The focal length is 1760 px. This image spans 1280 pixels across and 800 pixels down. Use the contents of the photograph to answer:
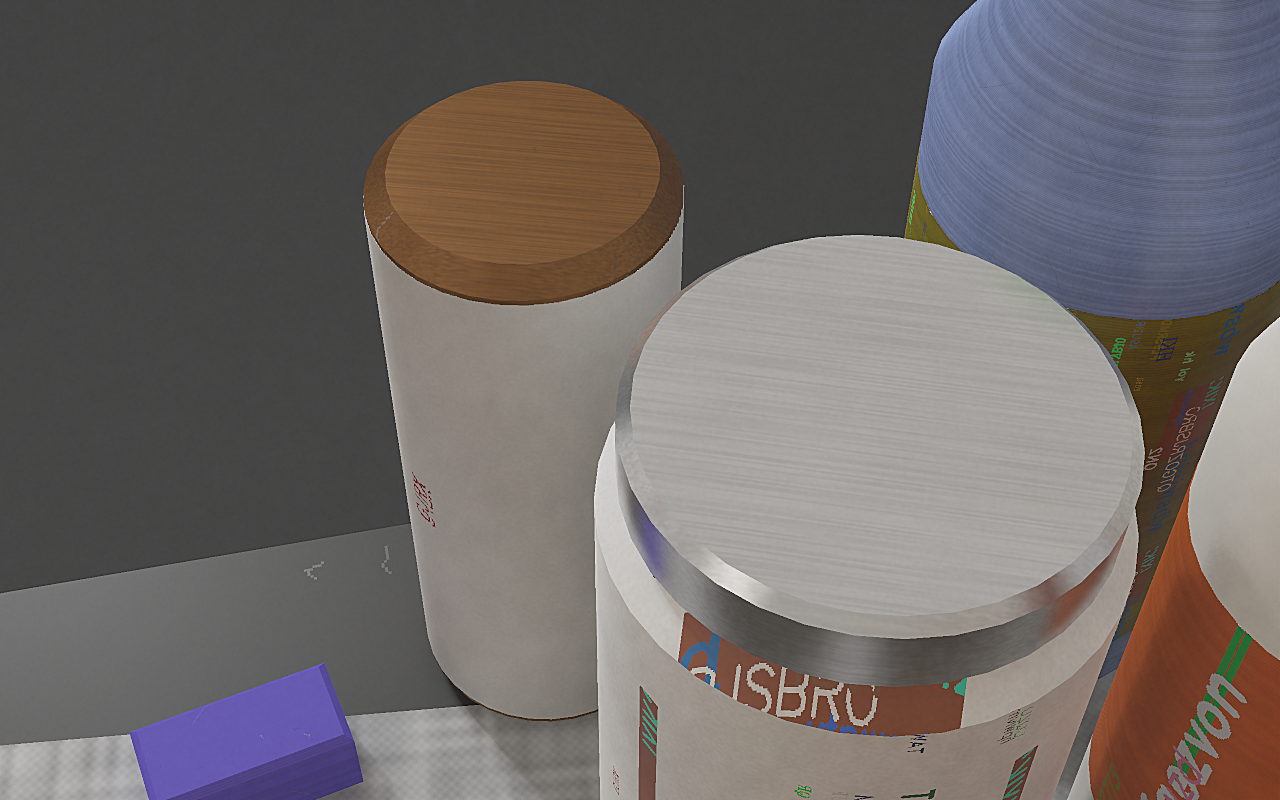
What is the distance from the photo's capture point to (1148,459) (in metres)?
0.320

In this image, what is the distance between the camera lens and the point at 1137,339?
295mm

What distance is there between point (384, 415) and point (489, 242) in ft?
3.178

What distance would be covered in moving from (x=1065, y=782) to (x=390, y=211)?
0.616 ft

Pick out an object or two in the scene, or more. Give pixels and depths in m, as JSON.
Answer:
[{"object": "can", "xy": [516, 363], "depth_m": 0.285}]

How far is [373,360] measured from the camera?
1267 millimetres

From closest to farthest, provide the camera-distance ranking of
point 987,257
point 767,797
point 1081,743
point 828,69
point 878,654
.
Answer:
point 878,654 < point 767,797 < point 987,257 < point 1081,743 < point 828,69

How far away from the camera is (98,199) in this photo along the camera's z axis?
1376mm

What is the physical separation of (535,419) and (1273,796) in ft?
0.428

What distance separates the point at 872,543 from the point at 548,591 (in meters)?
0.122

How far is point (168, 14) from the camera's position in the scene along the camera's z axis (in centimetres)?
153.1

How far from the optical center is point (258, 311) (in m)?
1.298

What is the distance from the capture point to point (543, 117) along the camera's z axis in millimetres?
297

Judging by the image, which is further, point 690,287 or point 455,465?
point 455,465

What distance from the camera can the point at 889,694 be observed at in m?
0.227

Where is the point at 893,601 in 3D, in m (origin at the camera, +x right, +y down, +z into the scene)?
(0.031, 0.025, 0.217)

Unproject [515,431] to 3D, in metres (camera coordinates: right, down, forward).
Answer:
(-0.021, 0.005, 0.298)

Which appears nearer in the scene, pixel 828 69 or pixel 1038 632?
pixel 1038 632
